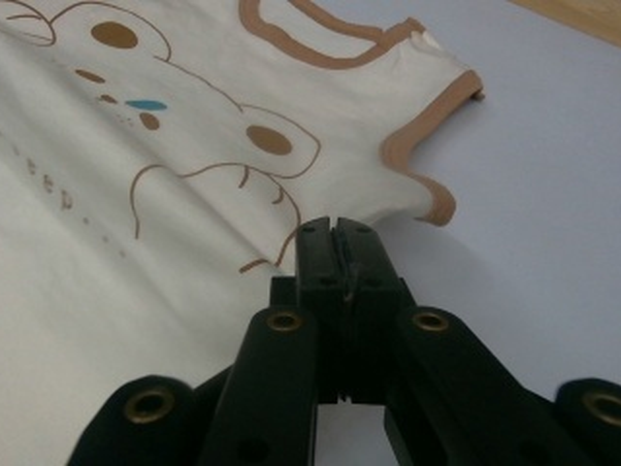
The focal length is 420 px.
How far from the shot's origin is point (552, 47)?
10.25 inches

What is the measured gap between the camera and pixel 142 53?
226mm

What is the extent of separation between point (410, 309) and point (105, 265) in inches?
5.18

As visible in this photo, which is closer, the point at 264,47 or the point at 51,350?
the point at 51,350

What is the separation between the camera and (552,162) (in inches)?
8.21

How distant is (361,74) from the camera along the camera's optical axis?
23.2 centimetres

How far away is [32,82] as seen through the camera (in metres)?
0.158

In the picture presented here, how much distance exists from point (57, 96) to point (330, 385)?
0.492ft

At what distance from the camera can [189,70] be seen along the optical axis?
0.735 feet

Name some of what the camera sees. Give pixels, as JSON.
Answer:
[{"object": "fabric", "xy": [74, 146]}]

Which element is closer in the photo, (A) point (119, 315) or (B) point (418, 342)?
(B) point (418, 342)

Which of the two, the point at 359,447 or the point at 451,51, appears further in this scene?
the point at 451,51

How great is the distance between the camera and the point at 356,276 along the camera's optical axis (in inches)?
3.22

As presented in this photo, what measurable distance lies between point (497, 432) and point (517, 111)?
0.215m

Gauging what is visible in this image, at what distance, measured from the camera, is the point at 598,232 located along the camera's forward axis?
188 millimetres

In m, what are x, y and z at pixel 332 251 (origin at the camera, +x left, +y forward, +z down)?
(-0.005, 0.093, 0.004)

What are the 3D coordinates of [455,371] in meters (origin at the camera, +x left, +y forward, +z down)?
(-0.021, 0.061, 0.020)

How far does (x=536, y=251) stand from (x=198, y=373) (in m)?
0.143
